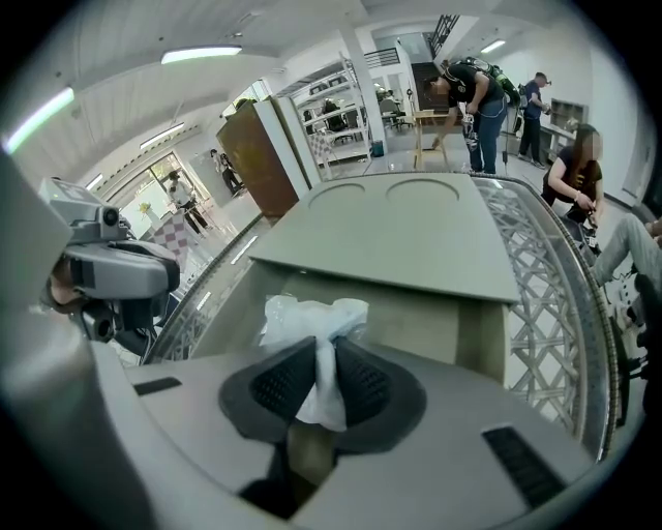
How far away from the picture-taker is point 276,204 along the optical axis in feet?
1.049

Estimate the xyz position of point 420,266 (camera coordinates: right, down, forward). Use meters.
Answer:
(0.061, 0.004, 0.096)

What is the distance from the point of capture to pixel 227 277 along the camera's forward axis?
0.877 ft

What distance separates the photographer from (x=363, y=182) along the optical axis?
201mm

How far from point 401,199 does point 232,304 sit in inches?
8.44

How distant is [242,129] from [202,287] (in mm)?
306

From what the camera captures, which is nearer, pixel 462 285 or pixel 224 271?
pixel 462 285

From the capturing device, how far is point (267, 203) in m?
0.336

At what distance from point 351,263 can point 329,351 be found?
66 millimetres

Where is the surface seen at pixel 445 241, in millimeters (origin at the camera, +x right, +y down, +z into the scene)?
(86, -14, 100)

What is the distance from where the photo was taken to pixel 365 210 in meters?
0.158

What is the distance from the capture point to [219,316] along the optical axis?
13.9 centimetres

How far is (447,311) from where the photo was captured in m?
0.103

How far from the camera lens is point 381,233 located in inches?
5.07

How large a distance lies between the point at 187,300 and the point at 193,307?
0.127 feet

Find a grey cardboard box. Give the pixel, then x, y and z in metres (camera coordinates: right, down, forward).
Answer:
(414, 317), at (0.068, 0.045, 0.111)

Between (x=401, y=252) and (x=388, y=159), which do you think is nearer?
(x=401, y=252)

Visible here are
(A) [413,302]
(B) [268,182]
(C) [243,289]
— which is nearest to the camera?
(A) [413,302]
